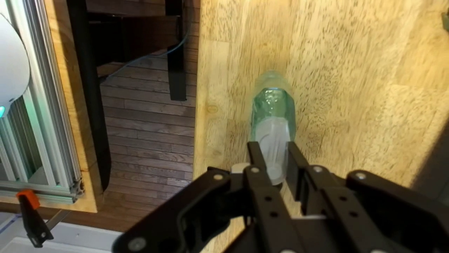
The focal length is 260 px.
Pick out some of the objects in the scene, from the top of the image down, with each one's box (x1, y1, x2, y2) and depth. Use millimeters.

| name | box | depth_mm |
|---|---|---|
| white round device | [0, 15, 30, 117] | 361 |
| orange and black clamp | [16, 190, 54, 248] | 444 |

